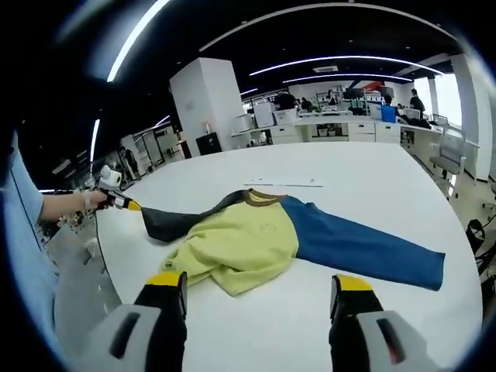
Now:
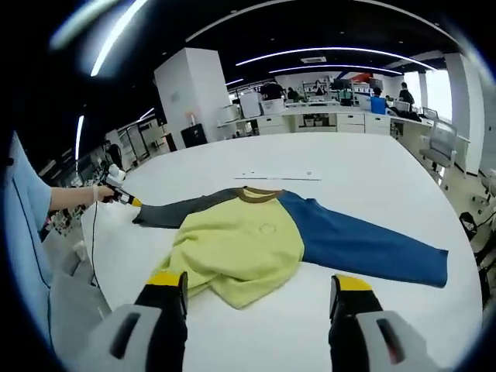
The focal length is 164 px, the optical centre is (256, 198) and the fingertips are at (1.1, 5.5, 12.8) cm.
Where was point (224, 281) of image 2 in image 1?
[224, 271]
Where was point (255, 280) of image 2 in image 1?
[251, 271]
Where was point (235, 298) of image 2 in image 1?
[232, 287]
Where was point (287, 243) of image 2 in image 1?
[283, 242]
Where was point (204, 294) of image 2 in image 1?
[204, 282]
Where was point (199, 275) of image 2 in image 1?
[202, 265]
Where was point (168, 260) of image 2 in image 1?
[176, 252]
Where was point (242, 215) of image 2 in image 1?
[246, 216]
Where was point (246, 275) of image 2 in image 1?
[243, 266]
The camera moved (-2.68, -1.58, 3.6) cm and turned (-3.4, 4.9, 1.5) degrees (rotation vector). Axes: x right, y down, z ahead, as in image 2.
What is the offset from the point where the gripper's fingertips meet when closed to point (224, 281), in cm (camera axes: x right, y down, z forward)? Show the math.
In image 1: (224, 271)
Lens distortion: too large to triangulate
Depth ~ 23.2 cm
Right of the camera ~ -5.0 cm
Down from the camera ~ 13.1 cm
Offset = (right, down, depth) - fingertips = (-5.0, 13.1, 23.2) - (1.1, 5.5, 12.8) = (-6.1, 7.6, 10.4) cm
Between the fingers? no
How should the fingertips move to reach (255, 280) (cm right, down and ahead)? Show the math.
In image 1: (251, 271)
Lens distortion: too large to triangulate
Depth ~ 22.6 cm
Right of the camera ~ -0.2 cm
Down from the camera ~ 12.5 cm
Offset = (right, down, depth) - fingertips = (-0.2, 12.5, 22.6) - (1.1, 5.5, 12.8) = (-1.3, 7.0, 9.8) cm
Between the fingers? no
